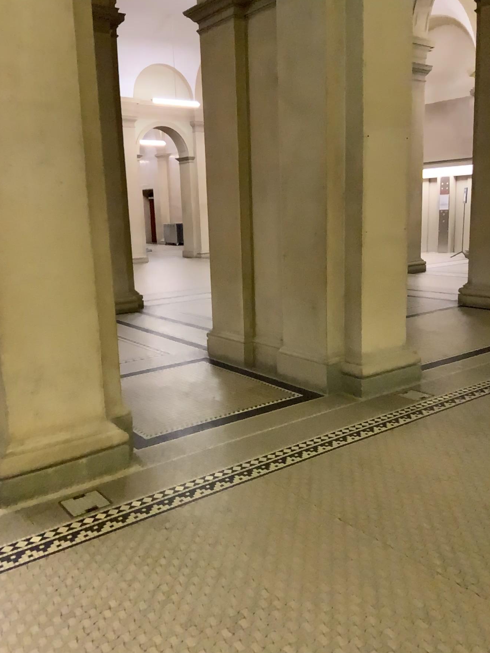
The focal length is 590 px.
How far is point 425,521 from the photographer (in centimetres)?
268

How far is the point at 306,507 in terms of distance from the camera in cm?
284

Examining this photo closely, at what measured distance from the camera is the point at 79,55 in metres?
3.00

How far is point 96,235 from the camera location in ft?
10.5

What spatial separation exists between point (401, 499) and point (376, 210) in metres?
2.33

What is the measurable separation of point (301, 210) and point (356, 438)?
6.18 ft

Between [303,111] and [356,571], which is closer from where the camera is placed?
[356,571]

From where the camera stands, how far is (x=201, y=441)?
372cm

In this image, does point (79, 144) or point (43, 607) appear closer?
point (43, 607)

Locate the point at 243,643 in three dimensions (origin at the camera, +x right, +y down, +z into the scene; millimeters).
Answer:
(-6, 1052, 1971)

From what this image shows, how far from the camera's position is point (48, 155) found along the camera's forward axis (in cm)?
296

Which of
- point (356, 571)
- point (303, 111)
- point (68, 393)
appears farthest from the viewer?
point (303, 111)

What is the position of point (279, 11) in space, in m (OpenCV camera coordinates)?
(0.26, -2.37, 4.40)

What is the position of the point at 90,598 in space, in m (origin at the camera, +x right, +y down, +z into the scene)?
(-0.58, 1.02, 2.21)

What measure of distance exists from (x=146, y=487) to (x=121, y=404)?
69 cm

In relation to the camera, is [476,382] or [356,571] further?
[476,382]

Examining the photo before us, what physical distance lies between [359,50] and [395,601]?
3652 millimetres

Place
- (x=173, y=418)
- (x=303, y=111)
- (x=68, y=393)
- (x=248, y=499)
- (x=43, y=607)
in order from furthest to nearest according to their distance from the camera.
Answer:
(x=303, y=111) → (x=173, y=418) → (x=68, y=393) → (x=248, y=499) → (x=43, y=607)

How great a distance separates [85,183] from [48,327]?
0.78m

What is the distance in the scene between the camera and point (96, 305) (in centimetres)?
323

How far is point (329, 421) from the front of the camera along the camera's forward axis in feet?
13.0

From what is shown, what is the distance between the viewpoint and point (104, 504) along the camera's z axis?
9.57ft

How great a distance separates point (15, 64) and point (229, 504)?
236cm
